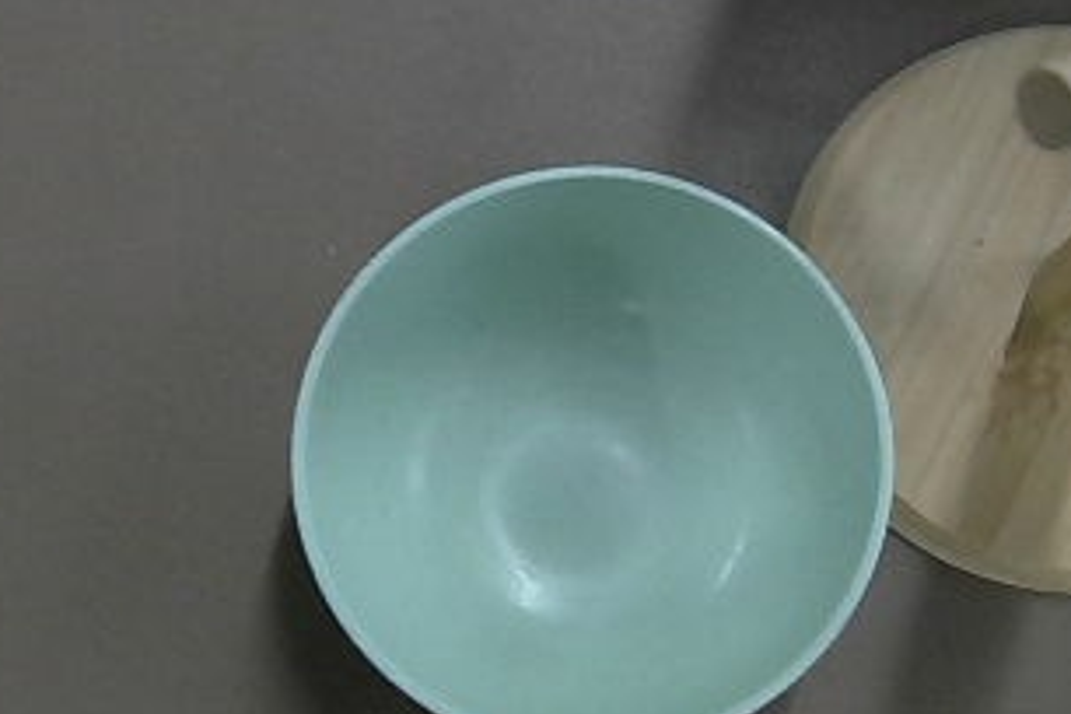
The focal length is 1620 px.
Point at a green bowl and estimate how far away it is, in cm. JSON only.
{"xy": [589, 435], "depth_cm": 41.2}
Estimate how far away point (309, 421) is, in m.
0.36
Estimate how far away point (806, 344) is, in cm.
37.9
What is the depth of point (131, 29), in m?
0.44
